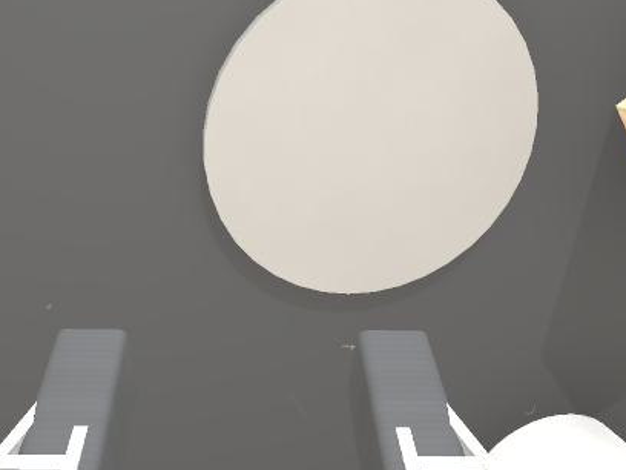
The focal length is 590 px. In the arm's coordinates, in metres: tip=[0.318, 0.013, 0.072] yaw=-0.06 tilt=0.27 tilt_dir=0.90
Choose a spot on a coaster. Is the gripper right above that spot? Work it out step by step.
Coaster: at (370, 126)
Where the gripper would land: (201, 190)
Offset right in the picture ≈ 0.043 m
Offset up in the picture ≈ 0.017 m
Picture right, in the arm's axes = (cos(yaw), sin(yaw)) = (cos(-0.06), sin(-0.06)) = (0.998, -0.060)
Picture up, in the arm's axes = (-sin(yaw), cos(yaw)) = (0.060, 0.998)
Move = offset right × picture right + offset up × picture up = 0.043 × (0.998, -0.060) + 0.017 × (0.060, 0.998) = (0.044, 0.014) m
Target = tip + move = (0.318, 0.013) + (0.044, 0.014) = (0.362, 0.027) m
Distance to move = √(0.044² + 0.014²) = 0.046 m
Lined up (within 0.02 m)? 0.046 ≥ 0.02, so no
